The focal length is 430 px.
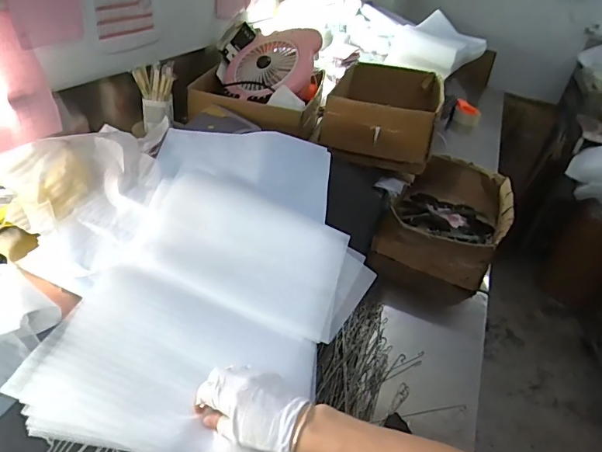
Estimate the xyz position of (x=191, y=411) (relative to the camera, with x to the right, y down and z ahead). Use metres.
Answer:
(-0.126, 0.212, 0.499)

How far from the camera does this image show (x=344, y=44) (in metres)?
2.245

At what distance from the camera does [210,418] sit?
0.486 meters

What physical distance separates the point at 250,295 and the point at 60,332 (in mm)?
246

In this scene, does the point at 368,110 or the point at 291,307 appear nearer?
the point at 291,307

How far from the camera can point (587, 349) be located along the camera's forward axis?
83.32 inches

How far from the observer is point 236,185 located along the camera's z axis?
0.750 metres

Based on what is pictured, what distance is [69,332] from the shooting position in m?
0.547

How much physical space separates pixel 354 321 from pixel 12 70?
738 millimetres

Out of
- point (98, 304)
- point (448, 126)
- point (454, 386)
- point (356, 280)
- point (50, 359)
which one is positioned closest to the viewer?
point (50, 359)

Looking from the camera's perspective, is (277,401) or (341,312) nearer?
(277,401)

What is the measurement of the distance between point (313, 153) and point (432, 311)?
498mm

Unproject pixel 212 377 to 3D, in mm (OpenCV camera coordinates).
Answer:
(-100, 172, 493)

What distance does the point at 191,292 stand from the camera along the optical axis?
631 millimetres

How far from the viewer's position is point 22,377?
19.43 inches

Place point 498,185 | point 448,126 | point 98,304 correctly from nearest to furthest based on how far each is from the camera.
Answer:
point 98,304, point 498,185, point 448,126

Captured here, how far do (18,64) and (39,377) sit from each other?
525mm

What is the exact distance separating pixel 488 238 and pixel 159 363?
95.9 cm

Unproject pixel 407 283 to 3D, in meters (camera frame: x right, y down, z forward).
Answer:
(0.259, 0.139, 1.057)

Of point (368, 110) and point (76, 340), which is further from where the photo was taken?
point (368, 110)

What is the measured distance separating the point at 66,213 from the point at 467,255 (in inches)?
31.66

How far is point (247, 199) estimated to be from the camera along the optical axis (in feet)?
2.399

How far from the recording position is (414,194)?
1.327m
